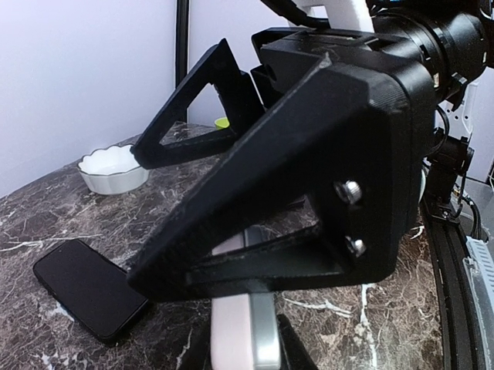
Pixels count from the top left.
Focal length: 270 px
Measured against the claw, the phone @ column 88, row 284 lies left.
The approach-axis offset between the TCP and the phone @ column 88, row 284 is 10.4 centimetres.
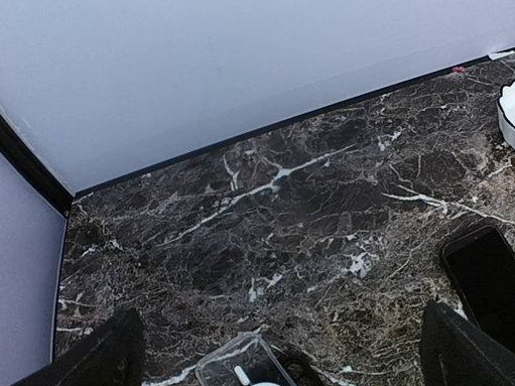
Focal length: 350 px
Measured against the claw, the phone @ column 495, row 287 lies right.
The approach-axis offset between the TCP and the phone @ column 495, row 287 is 13.3 centimetres.
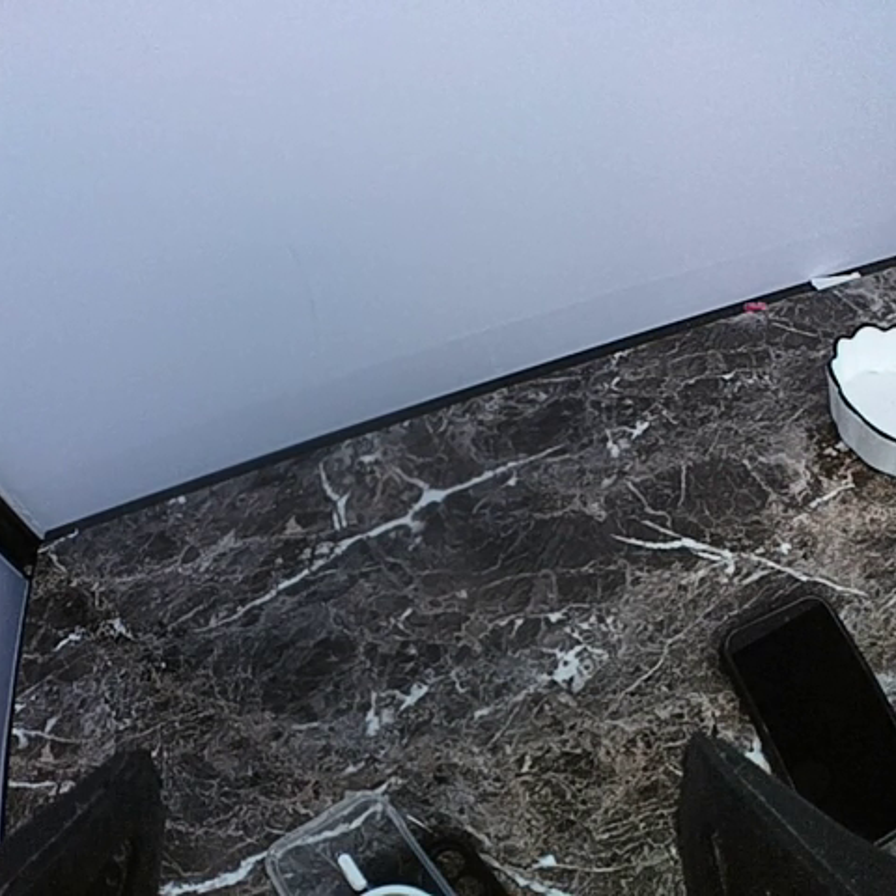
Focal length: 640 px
Measured against the claw, the phone @ column 829, row 728 lies right.
The approach-axis offset between the TCP and the phone @ column 829, row 728 is 12.1 centimetres.
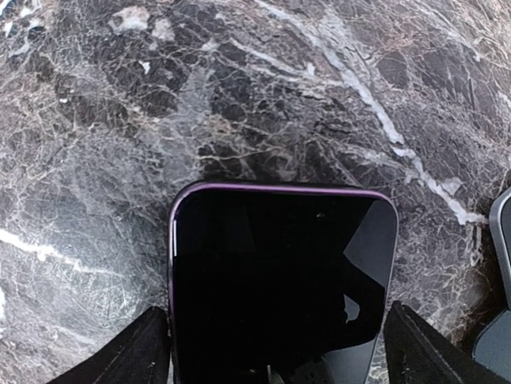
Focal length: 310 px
The approach-axis offset between the TCP and the magenta phone @ column 280, row 268 is 0.5 centimetres.
